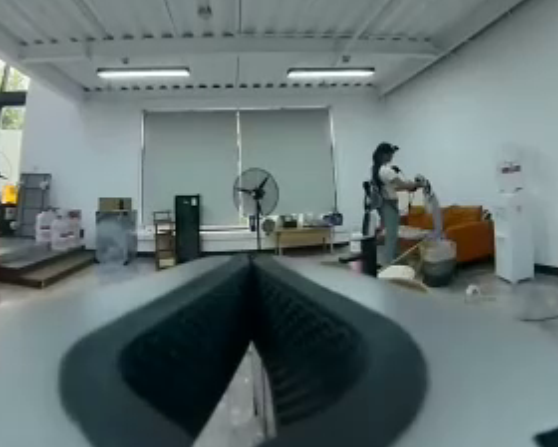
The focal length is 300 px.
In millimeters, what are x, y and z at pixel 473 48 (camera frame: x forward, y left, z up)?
(2809, -2380, 1860)

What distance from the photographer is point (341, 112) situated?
198.51 inches

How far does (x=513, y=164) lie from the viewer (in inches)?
100.93

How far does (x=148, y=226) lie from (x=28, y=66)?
2979 millimetres

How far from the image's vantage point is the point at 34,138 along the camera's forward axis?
4256 millimetres

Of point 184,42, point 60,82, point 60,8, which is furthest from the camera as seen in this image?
point 60,82

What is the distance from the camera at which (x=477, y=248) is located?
3.24m

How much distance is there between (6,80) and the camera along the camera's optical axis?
14.129ft

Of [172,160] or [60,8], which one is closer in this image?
[60,8]

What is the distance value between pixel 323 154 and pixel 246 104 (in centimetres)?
161.8

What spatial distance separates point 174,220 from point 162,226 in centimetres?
20.6

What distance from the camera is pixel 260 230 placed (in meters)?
4.75

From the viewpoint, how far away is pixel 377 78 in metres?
4.64

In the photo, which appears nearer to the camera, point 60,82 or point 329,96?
point 60,82

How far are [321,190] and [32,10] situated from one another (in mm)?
4787

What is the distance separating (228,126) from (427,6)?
3548 mm

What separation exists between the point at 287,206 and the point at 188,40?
3.14m

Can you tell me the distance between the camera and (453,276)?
316.2 cm

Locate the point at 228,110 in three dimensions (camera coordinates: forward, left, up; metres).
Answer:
(4.810, 0.871, 1.879)

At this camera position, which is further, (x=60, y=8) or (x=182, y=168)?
(x=182, y=168)

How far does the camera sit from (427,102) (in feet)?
12.82

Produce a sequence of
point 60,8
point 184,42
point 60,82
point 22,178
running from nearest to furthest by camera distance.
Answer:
point 60,8
point 184,42
point 60,82
point 22,178

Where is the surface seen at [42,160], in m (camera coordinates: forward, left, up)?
(4.325, 4.089, 0.797)
